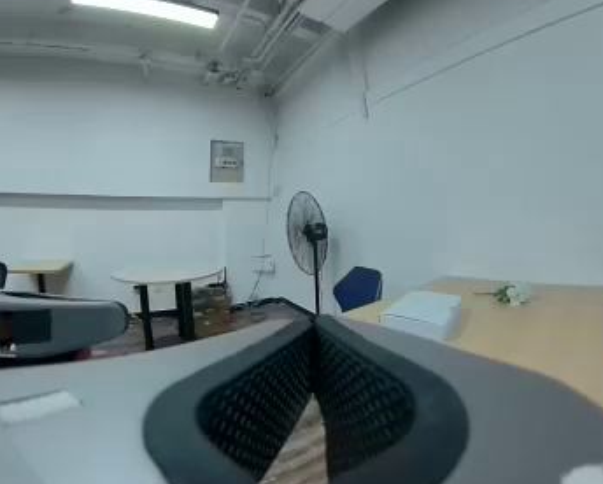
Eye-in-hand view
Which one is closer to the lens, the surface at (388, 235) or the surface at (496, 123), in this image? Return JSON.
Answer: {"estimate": "surface at (496, 123)"}
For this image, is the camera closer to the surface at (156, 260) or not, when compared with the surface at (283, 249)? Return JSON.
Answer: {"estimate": true}
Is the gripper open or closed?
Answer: The gripper looks closed or nearly so, with its two fingers meeting at their tips.
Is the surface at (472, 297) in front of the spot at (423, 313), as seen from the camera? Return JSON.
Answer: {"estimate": false}
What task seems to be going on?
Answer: No clear task can be made out, as the gripper isn't holding anything and is simply facing the room.
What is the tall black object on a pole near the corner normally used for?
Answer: It is a fan, normally used to move air and cool a room.
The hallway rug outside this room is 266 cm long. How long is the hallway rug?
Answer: The hallway rug is 266 cm long.
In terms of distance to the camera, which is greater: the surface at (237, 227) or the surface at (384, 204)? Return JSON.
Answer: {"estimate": "surface at (237, 227)"}
